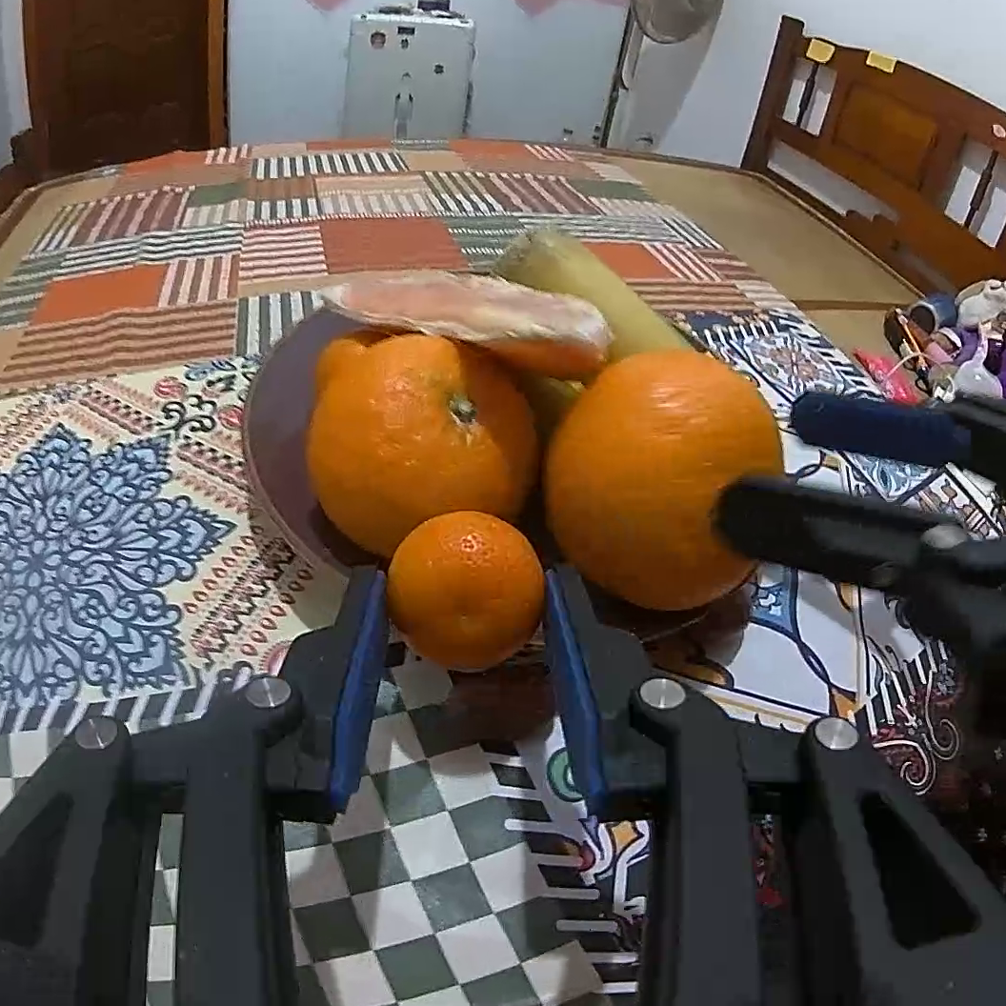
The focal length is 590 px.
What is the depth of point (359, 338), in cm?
18.2
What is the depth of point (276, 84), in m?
1.639
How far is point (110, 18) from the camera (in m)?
1.588
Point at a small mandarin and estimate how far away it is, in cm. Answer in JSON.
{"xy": [464, 588], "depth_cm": 11.0}
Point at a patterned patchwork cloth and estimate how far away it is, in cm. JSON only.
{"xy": [49, 525], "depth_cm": 17.1}
